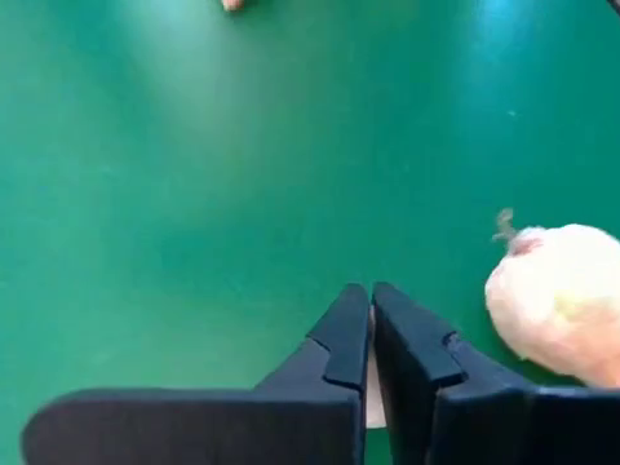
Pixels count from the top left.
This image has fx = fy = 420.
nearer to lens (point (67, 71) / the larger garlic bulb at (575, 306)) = The larger garlic bulb at (575, 306).
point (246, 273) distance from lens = 16 centimetres.
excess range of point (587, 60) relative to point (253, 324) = 8 centimetres.
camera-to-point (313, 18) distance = 24 centimetres.
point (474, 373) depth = 6 centimetres.
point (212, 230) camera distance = 17 centimetres.
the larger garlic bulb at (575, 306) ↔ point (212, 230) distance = 13 centimetres.
